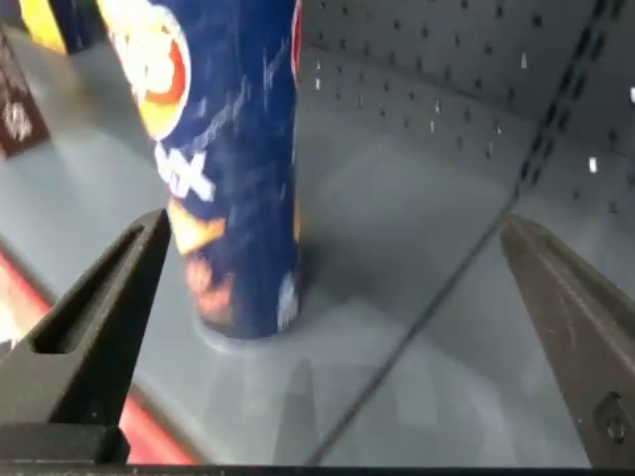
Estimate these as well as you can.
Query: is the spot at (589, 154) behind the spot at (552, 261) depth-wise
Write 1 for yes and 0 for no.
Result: 1
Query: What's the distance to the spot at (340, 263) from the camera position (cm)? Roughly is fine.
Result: 31 cm.
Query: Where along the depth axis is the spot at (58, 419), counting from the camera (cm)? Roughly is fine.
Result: 7 cm.
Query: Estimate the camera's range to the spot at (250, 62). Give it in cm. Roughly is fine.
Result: 14 cm.
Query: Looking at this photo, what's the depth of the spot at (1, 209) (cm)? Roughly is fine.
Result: 34 cm.
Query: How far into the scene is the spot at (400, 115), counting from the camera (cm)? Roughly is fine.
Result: 38 cm.
